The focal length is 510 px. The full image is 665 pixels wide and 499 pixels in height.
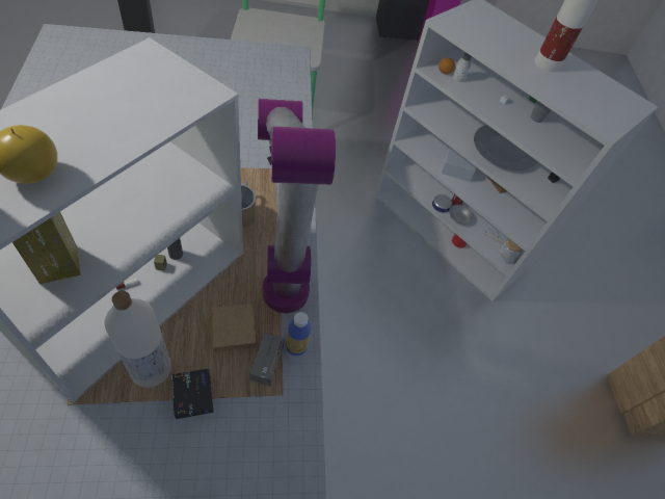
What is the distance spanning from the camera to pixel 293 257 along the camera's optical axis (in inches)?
41.78

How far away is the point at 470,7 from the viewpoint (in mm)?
1870

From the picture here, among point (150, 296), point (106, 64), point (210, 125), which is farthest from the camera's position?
point (150, 296)

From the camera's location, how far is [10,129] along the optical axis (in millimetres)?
683

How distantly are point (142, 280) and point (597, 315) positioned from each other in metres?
1.99

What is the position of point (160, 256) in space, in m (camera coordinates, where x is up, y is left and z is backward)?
(-0.017, 0.421, -1.240)

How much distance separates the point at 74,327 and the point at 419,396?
51.02 inches

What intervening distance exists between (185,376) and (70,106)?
582mm

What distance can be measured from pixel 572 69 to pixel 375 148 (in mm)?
1188

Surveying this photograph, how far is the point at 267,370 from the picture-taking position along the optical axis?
1.11 m

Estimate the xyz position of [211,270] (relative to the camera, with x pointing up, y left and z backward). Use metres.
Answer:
(-0.054, 0.305, -1.274)

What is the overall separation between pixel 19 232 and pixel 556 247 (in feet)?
7.78

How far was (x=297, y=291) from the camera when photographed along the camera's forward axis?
1.23 m

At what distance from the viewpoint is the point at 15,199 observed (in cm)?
72.2

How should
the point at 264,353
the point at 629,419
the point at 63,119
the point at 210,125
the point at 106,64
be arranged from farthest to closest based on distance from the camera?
the point at 629,419 → the point at 264,353 → the point at 210,125 → the point at 106,64 → the point at 63,119

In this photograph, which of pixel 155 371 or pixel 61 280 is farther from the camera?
pixel 155 371

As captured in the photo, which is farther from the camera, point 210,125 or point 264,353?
point 264,353

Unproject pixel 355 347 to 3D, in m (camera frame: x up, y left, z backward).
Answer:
(-0.398, -0.095, -2.052)

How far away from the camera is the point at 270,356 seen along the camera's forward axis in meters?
1.13

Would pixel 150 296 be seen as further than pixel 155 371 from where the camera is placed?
Yes

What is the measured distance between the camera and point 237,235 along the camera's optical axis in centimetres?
125.7

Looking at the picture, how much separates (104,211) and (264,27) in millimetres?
1765

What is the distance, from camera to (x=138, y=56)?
942 mm
